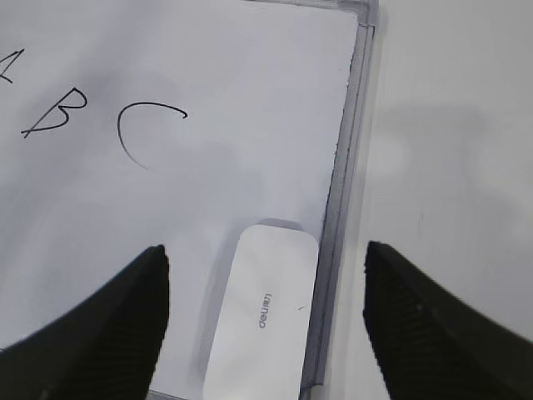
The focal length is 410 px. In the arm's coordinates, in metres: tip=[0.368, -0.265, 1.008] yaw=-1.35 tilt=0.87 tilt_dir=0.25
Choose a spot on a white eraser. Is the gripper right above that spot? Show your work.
White eraser: at (258, 352)
Where the gripper would land: (267, 331)
Gap right in the picture ≈ -0.006 m
Gap up in the picture ≈ -0.012 m
Picture right, in the arm's axes = (cos(yaw), sin(yaw)) = (cos(-1.35), sin(-1.35)) = (0.219, -0.976)
Picture up, in the arm's axes = (-sin(yaw), cos(yaw)) = (0.976, 0.219)
Move = gap right · picture right + gap up · picture up = -0.006 · (0.219, -0.976) + (-0.012) · (0.976, 0.219) = (-0.013, 0.003) m
New position = tip + move = (0.368, -0.265) + (-0.013, 0.003) = (0.355, -0.262) m
Distance to move = √((-0.013)² + 0.003²) = 0.013 m
Lined up (within 0.02 m)? 0.013 < 0.02, so yes
